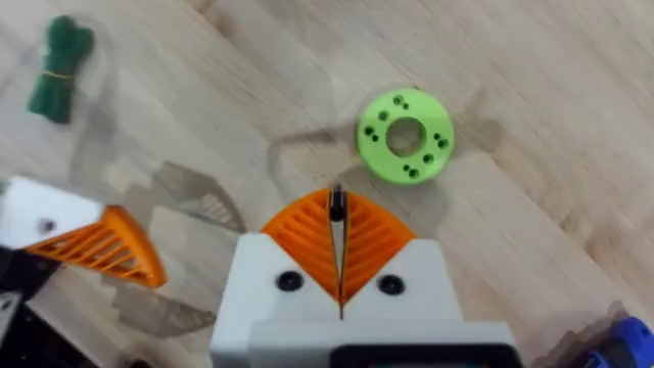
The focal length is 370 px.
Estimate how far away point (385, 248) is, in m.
0.162
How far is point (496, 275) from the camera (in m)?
0.382
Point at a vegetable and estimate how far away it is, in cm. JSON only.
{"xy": [56, 65], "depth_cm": 35.1}
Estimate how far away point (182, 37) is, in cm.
36.0
